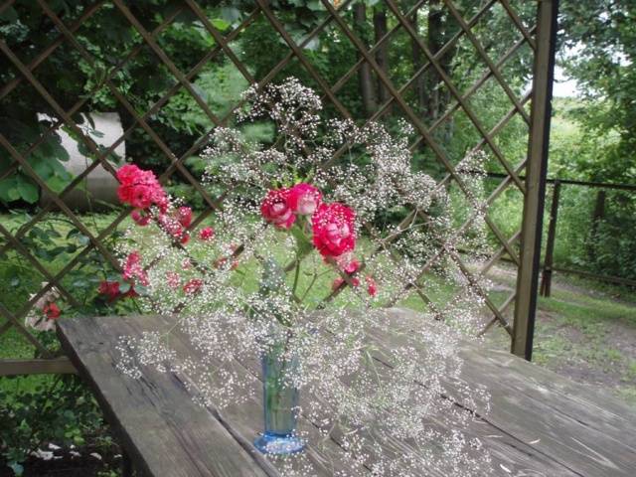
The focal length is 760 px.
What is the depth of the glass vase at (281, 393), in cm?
113.2
